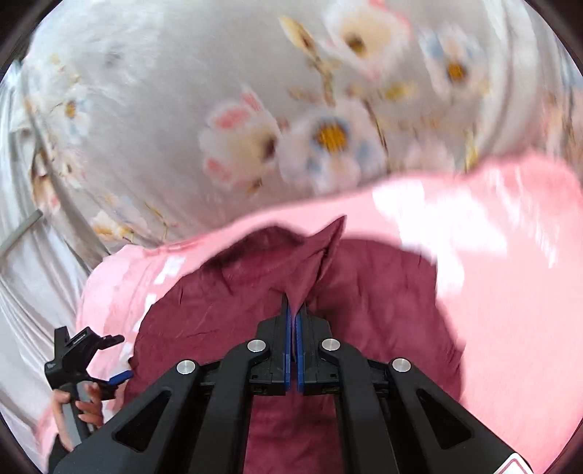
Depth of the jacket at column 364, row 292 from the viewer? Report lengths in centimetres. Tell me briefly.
25.9 centimetres or so.
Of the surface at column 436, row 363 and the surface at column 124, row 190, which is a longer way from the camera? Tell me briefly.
I think the surface at column 124, row 190.
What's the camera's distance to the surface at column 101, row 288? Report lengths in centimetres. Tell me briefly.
Its depth is about 49.9 centimetres.
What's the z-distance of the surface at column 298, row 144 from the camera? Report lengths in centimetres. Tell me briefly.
41.2 centimetres or so.
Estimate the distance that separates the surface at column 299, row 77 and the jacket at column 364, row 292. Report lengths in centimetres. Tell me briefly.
Roughly 35.8 centimetres in a straight line.
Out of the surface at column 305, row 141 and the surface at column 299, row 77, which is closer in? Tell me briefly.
The surface at column 299, row 77.
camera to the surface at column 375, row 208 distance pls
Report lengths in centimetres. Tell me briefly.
It's roughly 42.2 centimetres from the lens.
